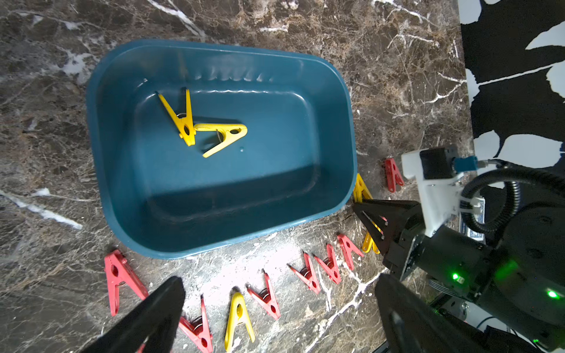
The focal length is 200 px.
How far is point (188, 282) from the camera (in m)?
0.224
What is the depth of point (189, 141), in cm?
21.2
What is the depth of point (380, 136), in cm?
35.3
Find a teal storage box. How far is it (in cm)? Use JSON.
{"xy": [275, 183], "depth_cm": 26.4}
